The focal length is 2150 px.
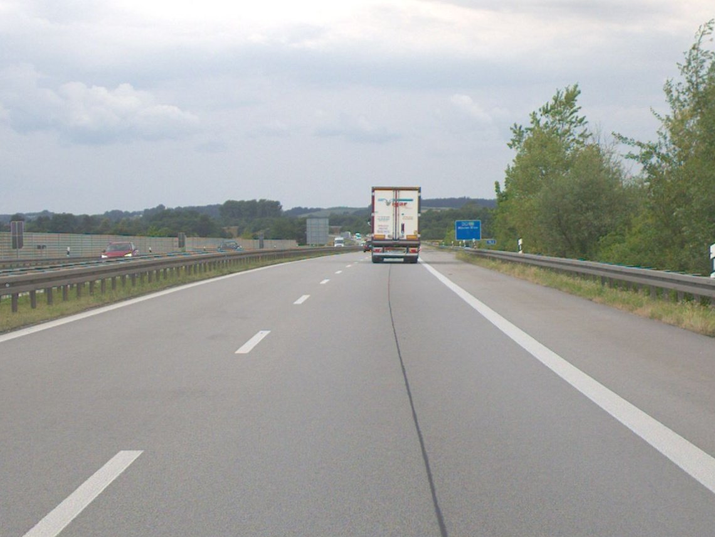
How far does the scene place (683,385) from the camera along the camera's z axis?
20968 millimetres

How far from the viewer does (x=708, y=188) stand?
53.6m

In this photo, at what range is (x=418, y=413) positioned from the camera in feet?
58.2

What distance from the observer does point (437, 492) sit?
40.6 ft

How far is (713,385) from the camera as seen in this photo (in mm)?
20872

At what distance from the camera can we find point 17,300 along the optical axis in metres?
36.1

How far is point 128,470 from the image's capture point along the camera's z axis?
13384 mm

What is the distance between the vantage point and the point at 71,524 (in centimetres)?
1097
